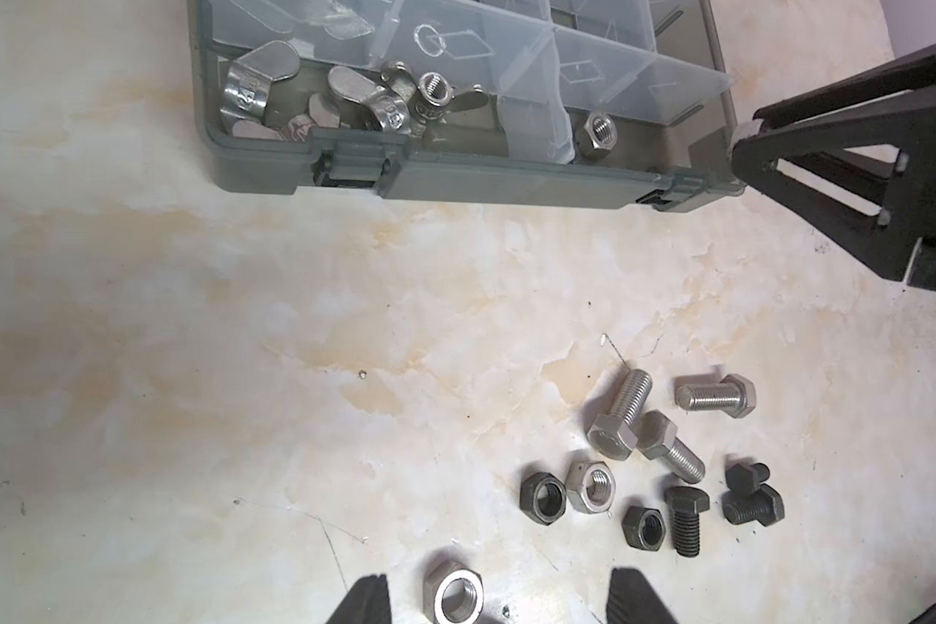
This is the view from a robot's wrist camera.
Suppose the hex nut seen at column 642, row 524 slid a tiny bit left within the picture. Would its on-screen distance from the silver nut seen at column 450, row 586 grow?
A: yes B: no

B

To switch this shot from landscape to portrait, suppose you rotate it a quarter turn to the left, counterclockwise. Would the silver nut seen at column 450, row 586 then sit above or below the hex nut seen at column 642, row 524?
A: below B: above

A

